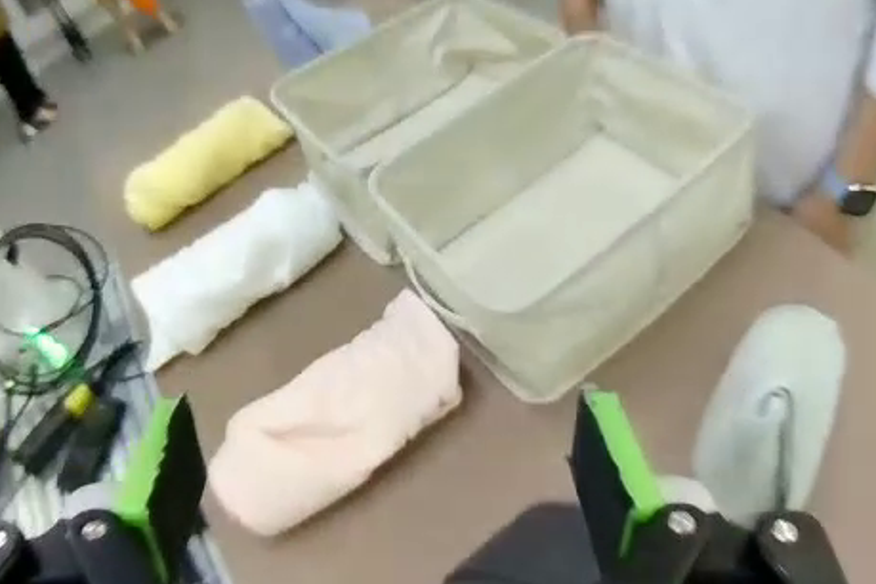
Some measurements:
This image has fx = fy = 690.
Q1. Before I pick it up, is the pink towel at x=306, y=443 wider than 200 millimetres?
A1. no

Q2. checking depth order, the yellow towel at x=243, y=132 or the pink towel at x=306, y=443 nearer the camera?
A2. pink towel

